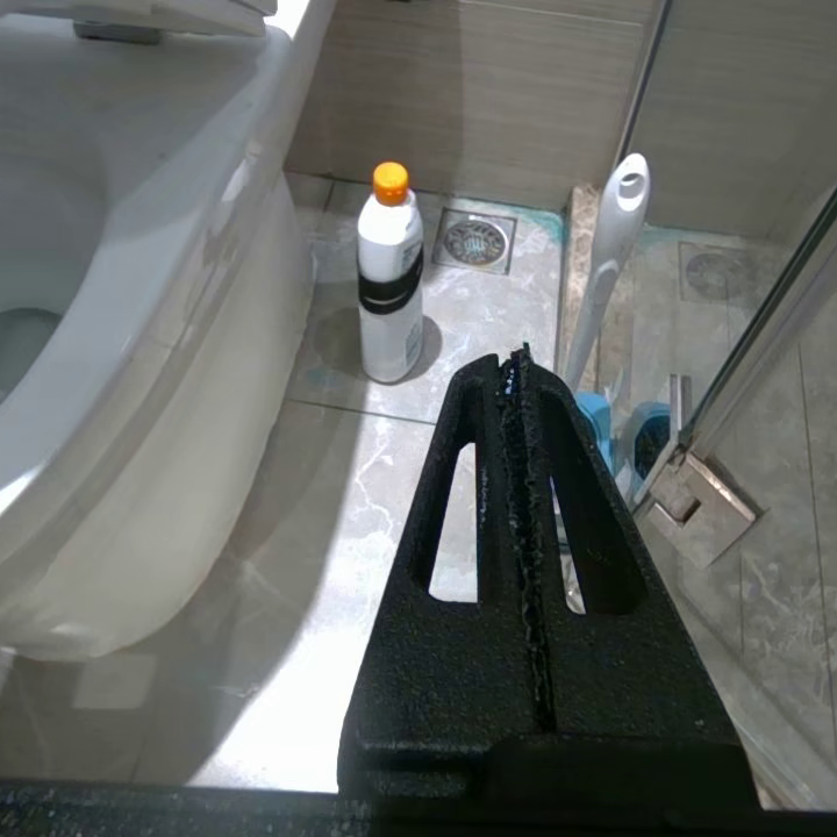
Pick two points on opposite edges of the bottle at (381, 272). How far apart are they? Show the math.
Physical size ≈ 6.1 cm
Edges: (357, 272), (422, 272)
Apparent size = 422 − 357 = 65 px
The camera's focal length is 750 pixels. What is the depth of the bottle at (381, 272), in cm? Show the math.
Distance = focal length × physical size ÷ apparent size = 750 × 6.1 ÷ 65 = 70.4 cm
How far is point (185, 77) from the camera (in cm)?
48.8
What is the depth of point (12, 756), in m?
0.641
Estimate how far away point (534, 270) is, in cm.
91.0
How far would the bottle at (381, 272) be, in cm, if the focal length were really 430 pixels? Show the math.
Distance = focal length × physical size ÷ apparent size = 430 × 6.1 ÷ 65 = 40.4 cm
